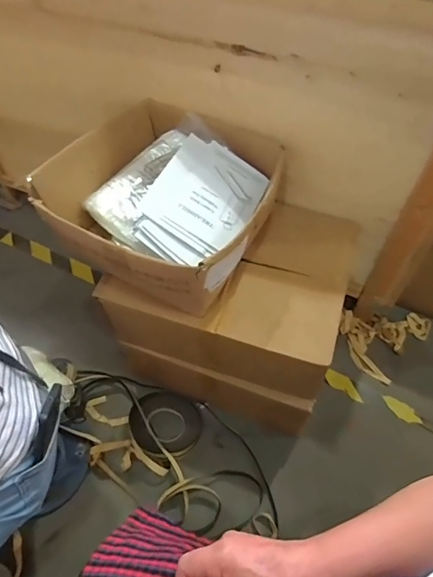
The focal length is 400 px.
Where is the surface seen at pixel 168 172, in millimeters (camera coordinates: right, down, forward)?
(-89, -213, 741)

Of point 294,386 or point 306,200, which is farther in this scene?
point 306,200

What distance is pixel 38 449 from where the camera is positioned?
1.723ft

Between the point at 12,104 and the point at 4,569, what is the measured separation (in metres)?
1.144

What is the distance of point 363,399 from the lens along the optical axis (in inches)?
38.92

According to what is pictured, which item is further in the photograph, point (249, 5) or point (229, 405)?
point (229, 405)

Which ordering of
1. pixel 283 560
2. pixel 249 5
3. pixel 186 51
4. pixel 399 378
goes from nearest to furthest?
pixel 283 560, pixel 249 5, pixel 186 51, pixel 399 378

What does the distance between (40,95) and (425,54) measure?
979 millimetres

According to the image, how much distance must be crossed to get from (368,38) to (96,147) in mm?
519

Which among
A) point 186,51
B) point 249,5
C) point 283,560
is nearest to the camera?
point 283,560

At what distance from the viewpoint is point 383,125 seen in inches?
27.65

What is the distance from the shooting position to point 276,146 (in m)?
0.783

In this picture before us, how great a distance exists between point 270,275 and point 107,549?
0.529 metres

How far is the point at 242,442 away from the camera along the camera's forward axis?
918mm

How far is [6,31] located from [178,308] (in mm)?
809

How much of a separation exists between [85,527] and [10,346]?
479mm

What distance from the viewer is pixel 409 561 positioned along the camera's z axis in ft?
0.985

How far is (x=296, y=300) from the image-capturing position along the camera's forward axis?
29.91 inches

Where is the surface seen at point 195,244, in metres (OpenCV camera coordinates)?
(-0.036, -0.076, 0.702)

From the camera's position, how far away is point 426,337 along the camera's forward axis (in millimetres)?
1083

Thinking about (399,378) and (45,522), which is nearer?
(45,522)

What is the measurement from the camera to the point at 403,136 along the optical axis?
701 millimetres

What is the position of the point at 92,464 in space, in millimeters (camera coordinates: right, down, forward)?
(-276, 391, 893)
